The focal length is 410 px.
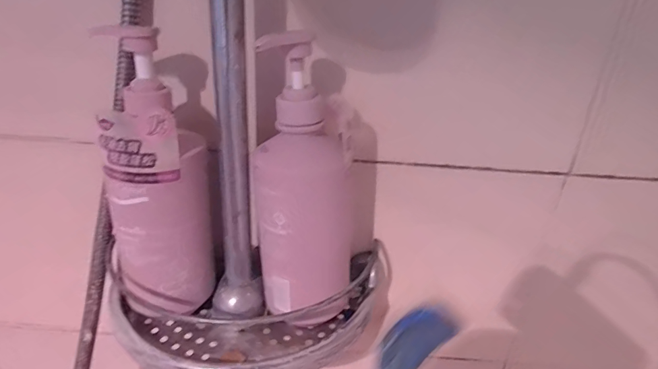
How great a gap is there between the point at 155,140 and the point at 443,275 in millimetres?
325

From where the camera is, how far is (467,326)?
0.470 metres

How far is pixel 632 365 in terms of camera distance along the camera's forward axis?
487mm

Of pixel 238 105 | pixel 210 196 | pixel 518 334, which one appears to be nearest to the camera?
pixel 238 105

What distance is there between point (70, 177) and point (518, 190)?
566 mm

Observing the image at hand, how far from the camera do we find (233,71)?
30.2 centimetres

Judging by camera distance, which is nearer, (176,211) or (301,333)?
(176,211)

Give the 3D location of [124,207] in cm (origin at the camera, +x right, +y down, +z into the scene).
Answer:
(-15.9, 1.8, 31.7)

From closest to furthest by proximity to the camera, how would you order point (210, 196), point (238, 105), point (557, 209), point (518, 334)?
point (238, 105) → point (210, 196) → point (557, 209) → point (518, 334)

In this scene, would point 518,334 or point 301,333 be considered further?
point 518,334

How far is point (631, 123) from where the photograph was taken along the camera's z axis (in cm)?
47.7

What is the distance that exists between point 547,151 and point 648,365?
0.938 feet

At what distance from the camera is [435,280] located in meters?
0.453

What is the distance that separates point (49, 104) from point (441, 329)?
0.544 m

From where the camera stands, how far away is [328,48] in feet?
1.281

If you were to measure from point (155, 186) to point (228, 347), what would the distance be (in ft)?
0.515

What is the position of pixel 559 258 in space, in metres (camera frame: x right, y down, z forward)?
(0.251, 0.080, 0.444)

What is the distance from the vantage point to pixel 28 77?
46.5cm

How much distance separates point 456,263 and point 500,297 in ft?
0.226

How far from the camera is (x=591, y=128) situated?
46.6 cm

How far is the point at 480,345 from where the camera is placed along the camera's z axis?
48.6cm

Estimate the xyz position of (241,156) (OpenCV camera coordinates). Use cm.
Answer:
(-7.1, -2.3, 33.4)
